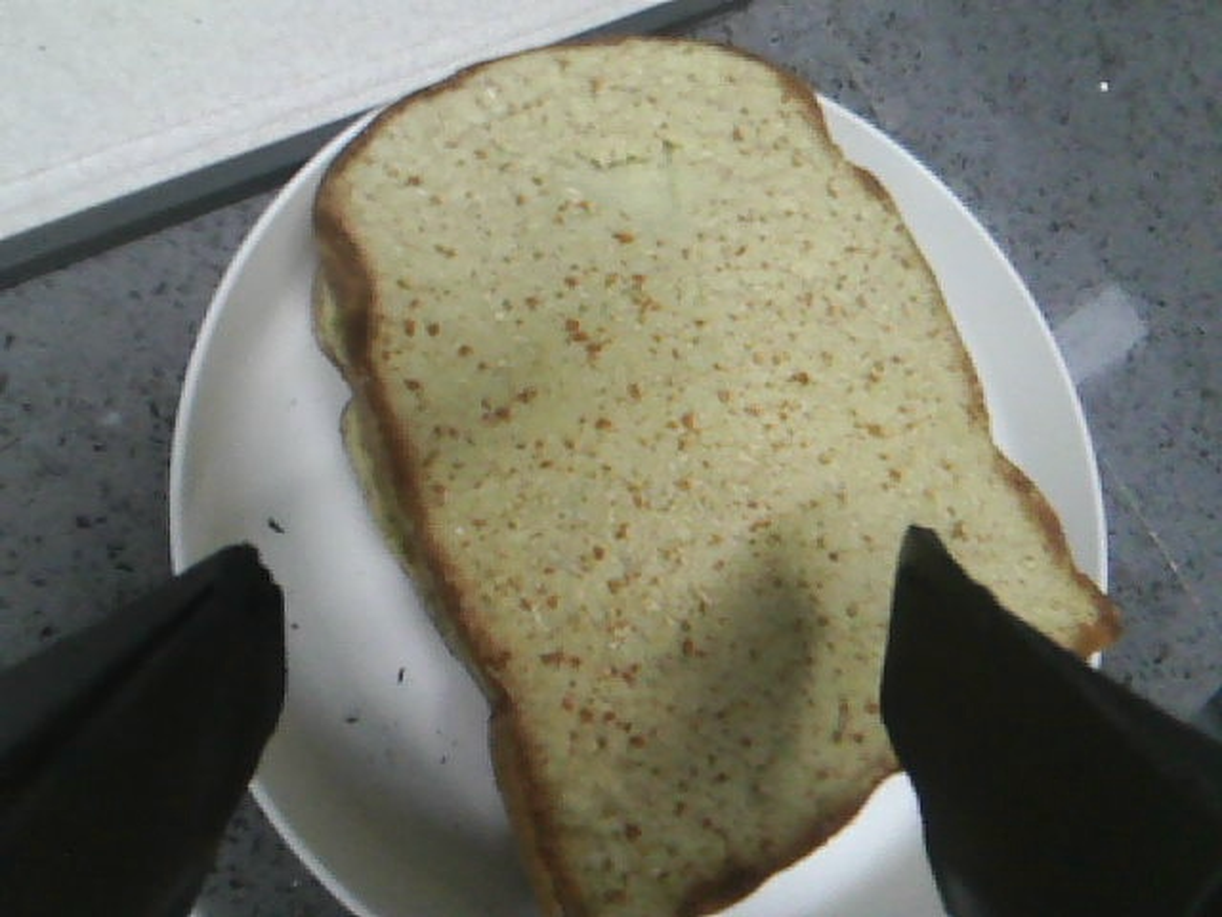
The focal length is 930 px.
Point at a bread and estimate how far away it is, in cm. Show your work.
Position in the image: (642, 342)
Opposite edges: (462, 74), (855, 810)
Span in the image = sqrt((855 - 462)^2 + (810 - 74)^2) = 834 px
True span ≈ 13.1 cm
Distance = focal length * true span / span in the image = 930 * 13.1 / 834 = 14.6 cm
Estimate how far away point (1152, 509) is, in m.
0.226
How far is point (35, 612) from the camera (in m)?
0.152
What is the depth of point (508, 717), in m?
0.134
